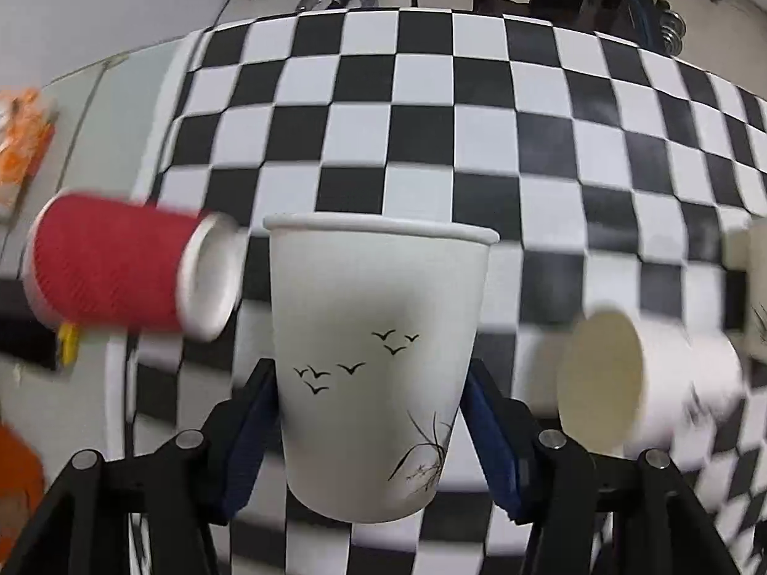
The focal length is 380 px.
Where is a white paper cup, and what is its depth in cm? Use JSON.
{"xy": [377, 303], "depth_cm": 8.3}
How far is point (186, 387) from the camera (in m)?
0.205
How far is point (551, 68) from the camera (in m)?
0.210
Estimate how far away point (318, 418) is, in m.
0.092
